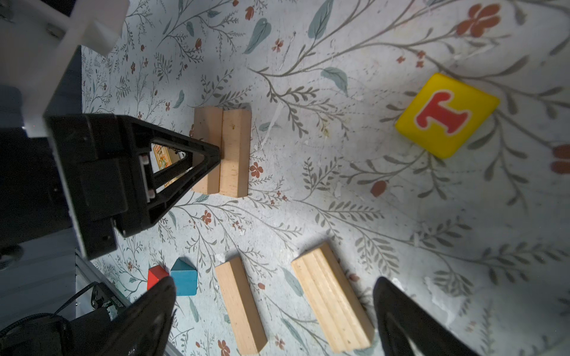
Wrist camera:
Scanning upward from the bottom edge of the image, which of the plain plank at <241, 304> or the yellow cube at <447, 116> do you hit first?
the plain plank
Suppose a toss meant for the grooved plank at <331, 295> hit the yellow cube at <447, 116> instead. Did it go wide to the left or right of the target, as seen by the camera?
right
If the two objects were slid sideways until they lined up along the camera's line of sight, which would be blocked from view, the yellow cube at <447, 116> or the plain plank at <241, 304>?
the plain plank
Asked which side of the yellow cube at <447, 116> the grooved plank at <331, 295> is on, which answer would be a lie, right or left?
right
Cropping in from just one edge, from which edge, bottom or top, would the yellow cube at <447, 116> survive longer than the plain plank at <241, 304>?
bottom
